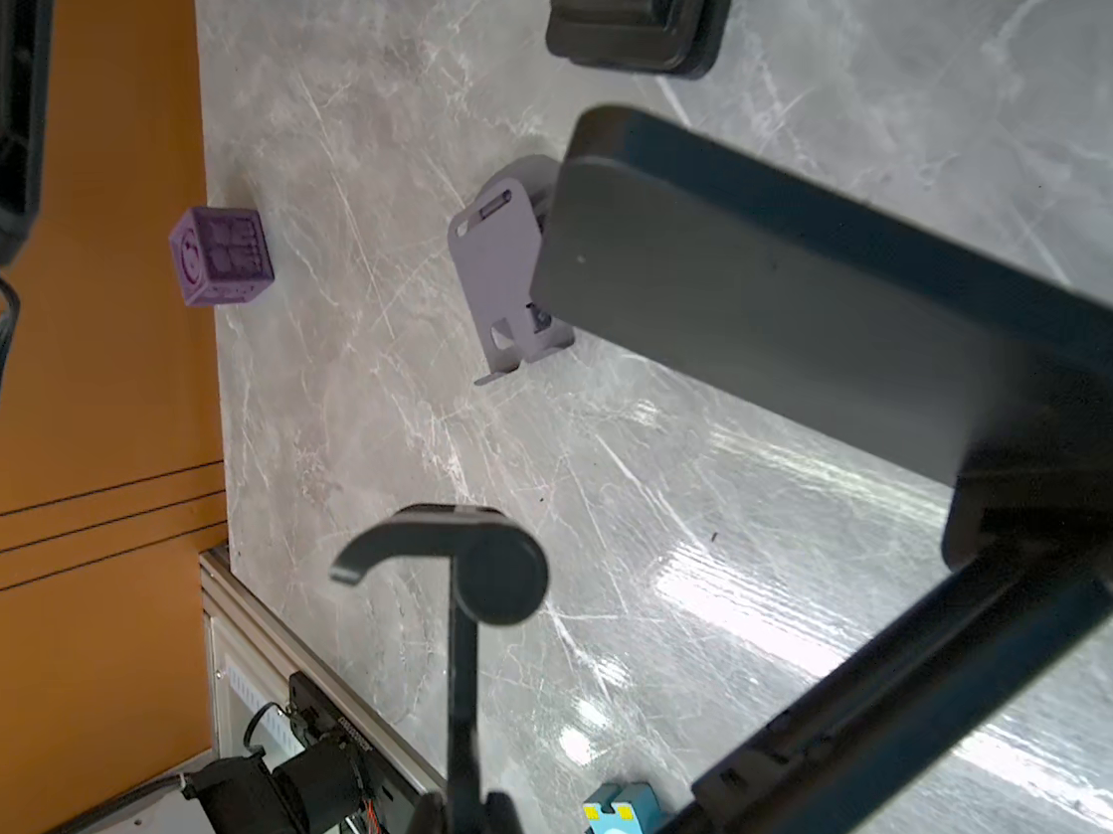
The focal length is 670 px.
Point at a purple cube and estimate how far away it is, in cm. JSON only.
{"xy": [218, 244], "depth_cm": 51.4}
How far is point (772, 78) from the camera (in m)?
0.250
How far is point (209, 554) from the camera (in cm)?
77.6
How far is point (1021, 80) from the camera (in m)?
0.201
